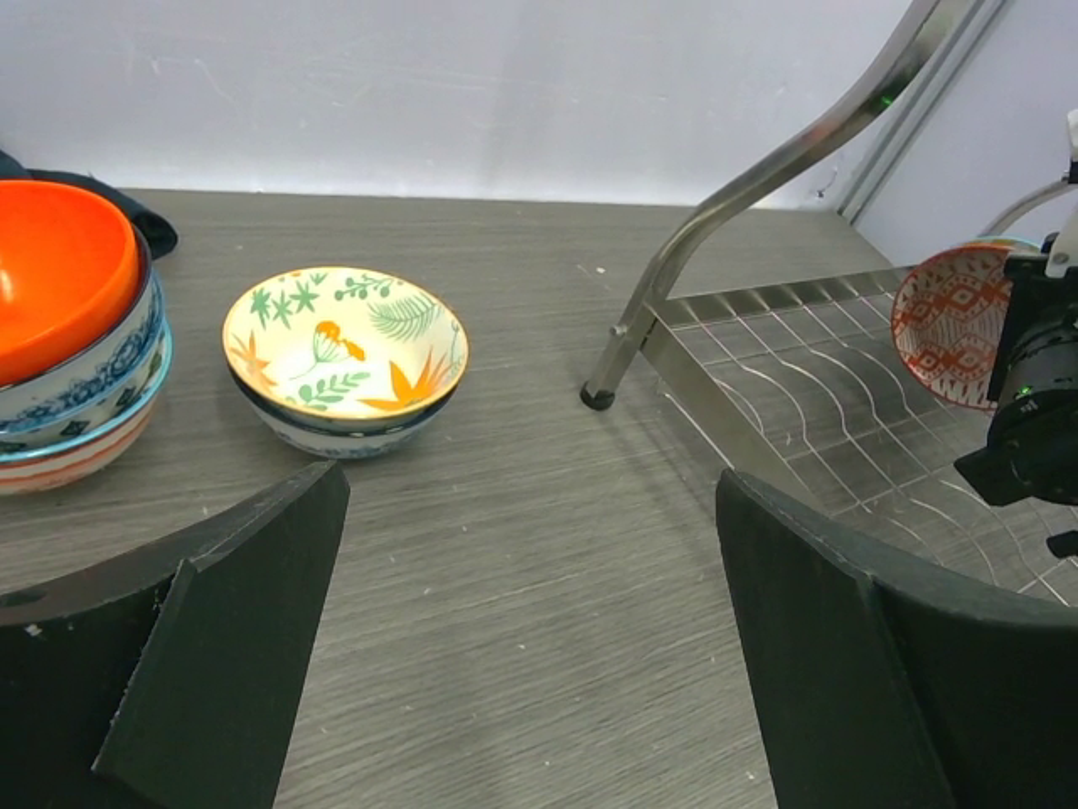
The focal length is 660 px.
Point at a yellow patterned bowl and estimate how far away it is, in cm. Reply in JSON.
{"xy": [354, 349], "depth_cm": 39.1}
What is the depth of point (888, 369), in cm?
58.8
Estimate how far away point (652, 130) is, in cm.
65.0
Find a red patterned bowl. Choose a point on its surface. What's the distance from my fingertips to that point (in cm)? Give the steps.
Where the fingertips would meet: at (529, 482), depth ~ 14.9 cm
Red patterned bowl: at (949, 312), depth ~ 48.2 cm
Ahead = object depth - fingertip depth = 48.2 - 14.9 = 33.3 cm
Right of the fingertips ~ 30.4 cm
Down from the fingertips ~ -8.6 cm
Distance = sqrt(ahead**2 + right**2 + down**2) = sqrt(33.3**2 + 30.4**2 + (-8.6)**2) = 45.9 cm
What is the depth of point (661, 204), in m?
0.688
